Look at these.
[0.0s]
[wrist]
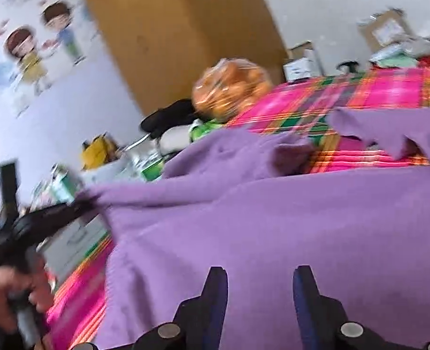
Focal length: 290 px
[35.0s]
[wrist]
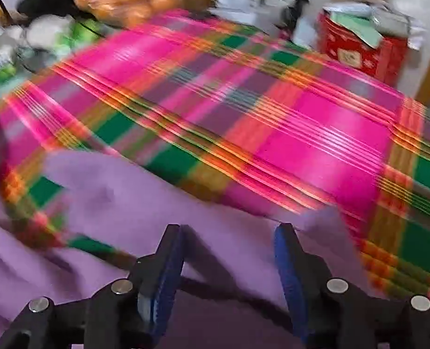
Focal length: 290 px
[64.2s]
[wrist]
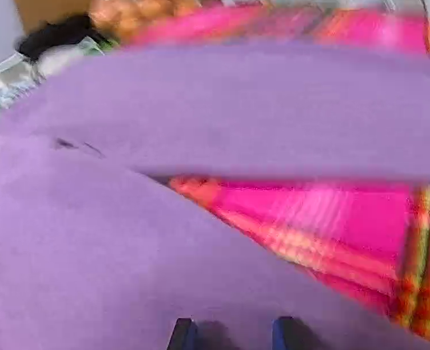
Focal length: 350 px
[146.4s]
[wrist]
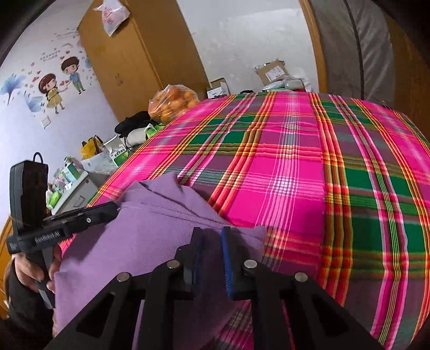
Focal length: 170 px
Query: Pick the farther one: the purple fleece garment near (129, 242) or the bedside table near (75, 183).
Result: The bedside table
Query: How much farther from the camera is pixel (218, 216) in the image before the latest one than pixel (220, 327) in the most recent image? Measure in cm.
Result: 10.0cm
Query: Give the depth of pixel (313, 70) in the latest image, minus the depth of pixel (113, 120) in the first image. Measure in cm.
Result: -96.4cm
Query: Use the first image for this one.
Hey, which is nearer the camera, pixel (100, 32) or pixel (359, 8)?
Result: Pixel (359, 8)
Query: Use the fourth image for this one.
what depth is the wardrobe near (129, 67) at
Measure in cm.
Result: 83.8cm
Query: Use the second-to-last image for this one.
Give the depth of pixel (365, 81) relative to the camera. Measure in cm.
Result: 26.8cm
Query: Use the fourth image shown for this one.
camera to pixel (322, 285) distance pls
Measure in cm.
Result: 8.9cm
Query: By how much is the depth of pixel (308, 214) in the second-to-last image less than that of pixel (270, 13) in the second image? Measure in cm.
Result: 88.4cm
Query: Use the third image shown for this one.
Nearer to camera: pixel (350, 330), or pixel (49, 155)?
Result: Pixel (350, 330)
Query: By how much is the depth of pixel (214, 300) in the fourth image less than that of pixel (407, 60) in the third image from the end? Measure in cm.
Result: 76.3cm
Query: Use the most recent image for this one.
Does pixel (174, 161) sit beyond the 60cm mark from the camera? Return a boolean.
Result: False
